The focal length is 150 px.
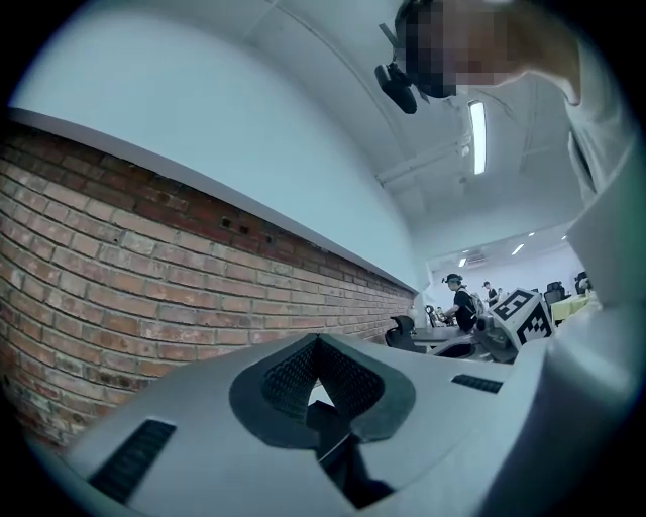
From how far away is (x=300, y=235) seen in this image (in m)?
0.742

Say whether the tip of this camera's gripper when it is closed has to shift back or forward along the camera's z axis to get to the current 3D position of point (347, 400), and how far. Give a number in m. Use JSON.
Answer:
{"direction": "back", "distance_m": 0.045}

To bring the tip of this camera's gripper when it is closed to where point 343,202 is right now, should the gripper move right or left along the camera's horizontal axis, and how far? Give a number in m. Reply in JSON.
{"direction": "right", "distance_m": 0.131}

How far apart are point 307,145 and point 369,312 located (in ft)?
4.433

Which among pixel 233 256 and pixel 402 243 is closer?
pixel 233 256

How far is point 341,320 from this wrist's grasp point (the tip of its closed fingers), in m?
0.906

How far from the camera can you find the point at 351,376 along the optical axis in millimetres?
65

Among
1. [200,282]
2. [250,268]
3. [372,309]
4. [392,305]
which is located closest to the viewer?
[200,282]

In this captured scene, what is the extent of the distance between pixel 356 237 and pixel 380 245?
1.487 ft

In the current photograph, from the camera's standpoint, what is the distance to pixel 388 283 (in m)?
1.757

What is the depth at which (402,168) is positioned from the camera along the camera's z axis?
1.803 meters

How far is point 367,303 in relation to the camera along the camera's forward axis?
125.5 centimetres

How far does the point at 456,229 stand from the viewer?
266.5cm

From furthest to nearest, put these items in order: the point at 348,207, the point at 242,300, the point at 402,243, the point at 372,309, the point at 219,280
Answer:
the point at 402,243, the point at 372,309, the point at 348,207, the point at 242,300, the point at 219,280

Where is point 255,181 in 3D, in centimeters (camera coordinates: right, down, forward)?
(-25.5, -29.4, 51.1)

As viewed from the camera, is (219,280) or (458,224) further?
(458,224)

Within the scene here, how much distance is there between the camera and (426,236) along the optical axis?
305.1cm

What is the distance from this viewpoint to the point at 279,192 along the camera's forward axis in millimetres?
588

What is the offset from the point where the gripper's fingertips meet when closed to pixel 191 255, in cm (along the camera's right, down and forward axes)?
(-45.1, -6.3, 30.8)

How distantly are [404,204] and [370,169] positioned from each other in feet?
4.883

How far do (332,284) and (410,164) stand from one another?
2.002 m

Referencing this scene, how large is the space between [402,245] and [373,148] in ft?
5.038

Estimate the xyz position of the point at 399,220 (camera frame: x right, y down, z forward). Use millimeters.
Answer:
(1355, -687, 2520)

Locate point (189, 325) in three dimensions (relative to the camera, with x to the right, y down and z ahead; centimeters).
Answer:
(-42.3, 21.1, 36.6)

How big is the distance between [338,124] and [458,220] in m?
3.149

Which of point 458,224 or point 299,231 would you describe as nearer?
point 299,231

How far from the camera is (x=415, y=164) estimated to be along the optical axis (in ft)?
5.607
